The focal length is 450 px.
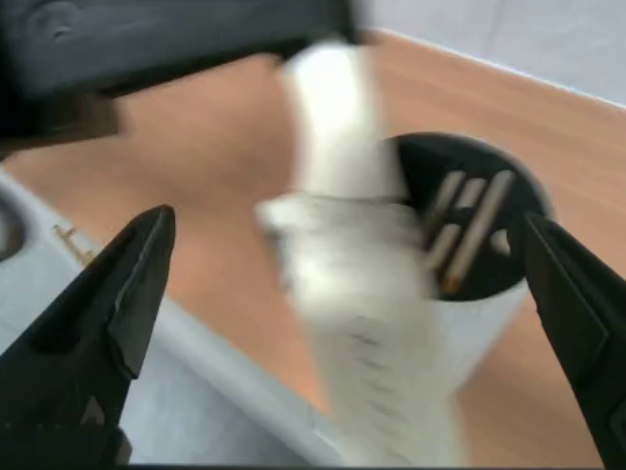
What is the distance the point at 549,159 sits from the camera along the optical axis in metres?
0.614

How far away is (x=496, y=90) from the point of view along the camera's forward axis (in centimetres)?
70.5

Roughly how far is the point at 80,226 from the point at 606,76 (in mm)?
760

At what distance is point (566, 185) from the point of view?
0.588 metres

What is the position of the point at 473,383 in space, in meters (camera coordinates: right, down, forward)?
(0.154, 0.143, 0.426)

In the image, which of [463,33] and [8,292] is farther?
[8,292]

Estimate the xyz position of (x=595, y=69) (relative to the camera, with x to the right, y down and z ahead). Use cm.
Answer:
(40.1, -23.4, 62.5)

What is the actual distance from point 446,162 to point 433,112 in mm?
408

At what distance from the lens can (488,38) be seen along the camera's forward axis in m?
0.694

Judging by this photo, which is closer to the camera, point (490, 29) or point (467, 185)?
point (467, 185)

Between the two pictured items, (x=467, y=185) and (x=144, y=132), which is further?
(x=144, y=132)

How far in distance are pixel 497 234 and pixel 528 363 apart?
21.7 centimetres

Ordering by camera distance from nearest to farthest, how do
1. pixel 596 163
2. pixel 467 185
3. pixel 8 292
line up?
1. pixel 467 185
2. pixel 596 163
3. pixel 8 292

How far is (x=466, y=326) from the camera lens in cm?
26.7

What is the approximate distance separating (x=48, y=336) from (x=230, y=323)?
0.415 metres

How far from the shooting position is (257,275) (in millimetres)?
525

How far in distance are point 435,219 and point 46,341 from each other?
263mm

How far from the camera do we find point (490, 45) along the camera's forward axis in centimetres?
69.7

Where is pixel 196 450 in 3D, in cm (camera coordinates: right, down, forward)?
(-31.8, 58.6, 120.2)

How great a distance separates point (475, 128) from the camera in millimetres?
672

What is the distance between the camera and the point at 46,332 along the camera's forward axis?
0.265 feet

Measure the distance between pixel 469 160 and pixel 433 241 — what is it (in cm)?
7.0

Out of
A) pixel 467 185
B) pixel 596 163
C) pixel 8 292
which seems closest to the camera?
pixel 467 185
